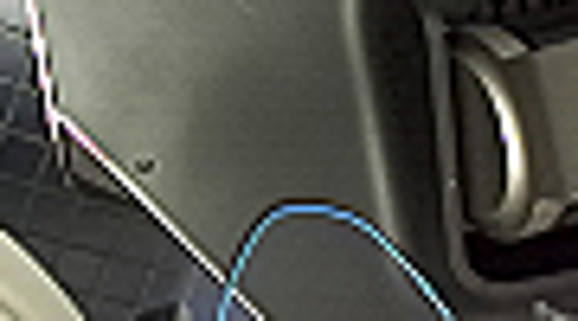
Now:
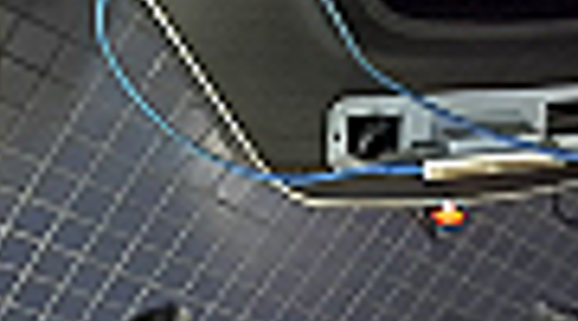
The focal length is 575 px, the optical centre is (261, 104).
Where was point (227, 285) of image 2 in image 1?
out of view
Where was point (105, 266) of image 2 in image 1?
out of view
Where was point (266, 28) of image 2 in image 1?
[368, 313]
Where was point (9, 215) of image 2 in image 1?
out of view
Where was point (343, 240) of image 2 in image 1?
out of view
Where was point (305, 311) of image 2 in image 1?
out of view
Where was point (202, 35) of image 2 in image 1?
out of view
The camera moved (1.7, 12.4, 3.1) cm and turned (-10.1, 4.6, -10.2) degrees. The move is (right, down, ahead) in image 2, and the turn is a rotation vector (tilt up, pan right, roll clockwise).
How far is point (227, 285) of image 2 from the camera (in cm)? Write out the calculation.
In image 1: out of view, so can't triangulate
Depth ~ 82.6 cm
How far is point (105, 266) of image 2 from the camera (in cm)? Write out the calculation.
In image 1: out of view, so can't triangulate
Depth ~ 76.9 cm
